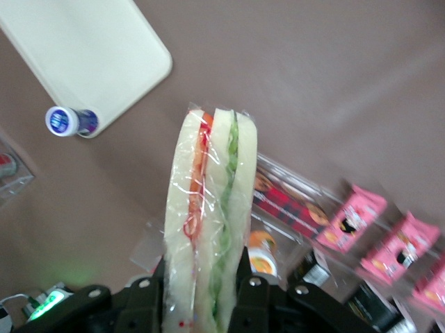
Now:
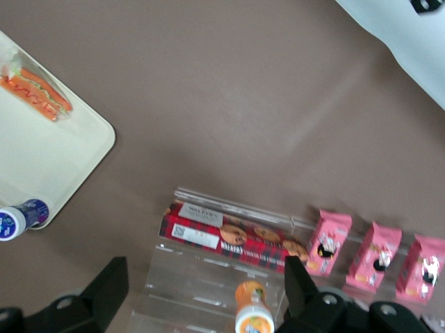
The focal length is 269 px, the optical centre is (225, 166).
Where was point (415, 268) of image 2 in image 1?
[442, 273]
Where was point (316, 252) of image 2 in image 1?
[337, 225]
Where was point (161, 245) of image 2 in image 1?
hidden
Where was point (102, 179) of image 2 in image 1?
[150, 105]
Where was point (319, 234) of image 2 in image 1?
[346, 206]
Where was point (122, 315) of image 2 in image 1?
[139, 235]
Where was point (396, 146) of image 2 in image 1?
out of view
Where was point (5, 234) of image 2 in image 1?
[60, 130]
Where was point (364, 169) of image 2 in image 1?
[415, 157]
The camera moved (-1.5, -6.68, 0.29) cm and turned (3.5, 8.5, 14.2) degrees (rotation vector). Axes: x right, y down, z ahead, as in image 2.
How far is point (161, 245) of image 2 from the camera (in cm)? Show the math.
Same point in image 1: hidden, so can't triangulate
Estimated depth: about 52.2 cm
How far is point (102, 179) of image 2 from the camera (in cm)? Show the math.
Same point in image 1: (150, 105)
Lens distortion: small
Without the rotation = (150, 105) rotated by (-3.5, -8.5, -14.2) degrees = (95, 145)
Parallax in y = 145 - 179 = -34 px
Pixels from centre = 145 - 166 = -21 px
Depth = (focal length * move down - pixels from centre * move ahead) / parallax = (269 * (-6.68) - (-21) * 0.29) / (-34) = (-1796.92 - (-6.09)) / (-34) = -1790.83 / (-34) = 52.7 cm
